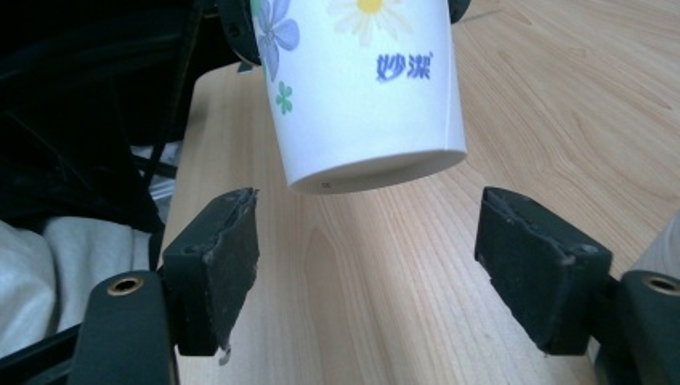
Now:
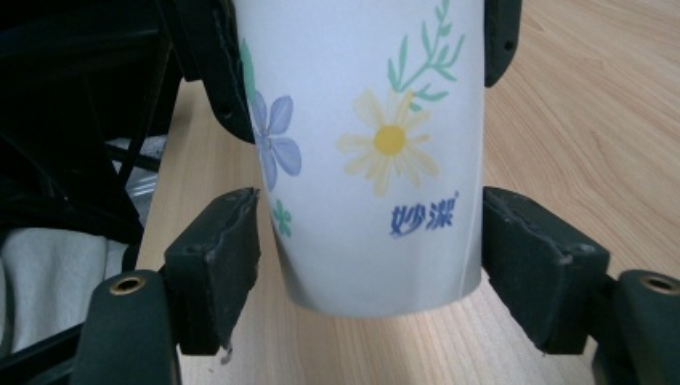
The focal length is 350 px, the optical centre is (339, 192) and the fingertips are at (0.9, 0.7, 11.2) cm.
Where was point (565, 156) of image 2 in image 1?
[548, 135]
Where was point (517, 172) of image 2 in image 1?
[504, 151]
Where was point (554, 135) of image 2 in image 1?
[538, 117]
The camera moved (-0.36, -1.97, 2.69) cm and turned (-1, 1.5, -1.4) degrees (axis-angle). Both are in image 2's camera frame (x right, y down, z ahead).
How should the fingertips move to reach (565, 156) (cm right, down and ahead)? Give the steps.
Match in image 1: (548, 135)
Lens distortion: small
Corrected for the turn = (548, 135) rotated by (1, -1.5, 1.4) degrees = (538, 135)
Shift in x = 538 - 565 = -27 px
Pixels from centre = 538 - 339 = 199 px
Depth = (focal length * move right - pixels from centre * move ahead) / shift = (350 * (-0.36) - 199 * 2.69) / (-27) = (-126 - 535.31) / (-27) = -661.31 / (-27) = 24.5 cm
Right of the camera: about 16.0 cm
Down from the camera: about -2.5 cm
From the fingertips = (right, down, depth) - fingertips = (16.0, -2.5, 24.5) - (0.9, 0.7, 11.2) = (15.1, -3.2, 13.3) cm
Between the fingers? no
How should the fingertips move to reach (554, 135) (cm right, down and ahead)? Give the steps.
Match in image 1: (538, 117)
Lens distortion: small
Corrected for the turn = (538, 117) rotated by (1, -1.5, 1.4) degrees = (529, 116)
Shift in x = 529 - 554 = -25 px
Pixels from centre = 529 - 339 = 190 px
Depth = (focal length * move right - pixels from centre * move ahead) / shift = (350 * (-0.36) - 190 * 2.69) / (-25) = (-126 - 511.1) / (-25) = -637.1 / (-25) = 25.5 cm
Right of the camera = (x - centre x) * depth / focal length = (554 - 339) * 25.5 / 350 = 15.7 cm
Down from the camera = (y - centre y) * depth / focal length = (135 - 192) * 25.5 / 350 = -4.2 cm
From the fingertips = (right, down, depth) - fingertips = (15.7, -4.2, 25.5) - (0.9, 0.7, 11.2) = (14.8, -4.9, 14.3) cm
Between the fingers? no
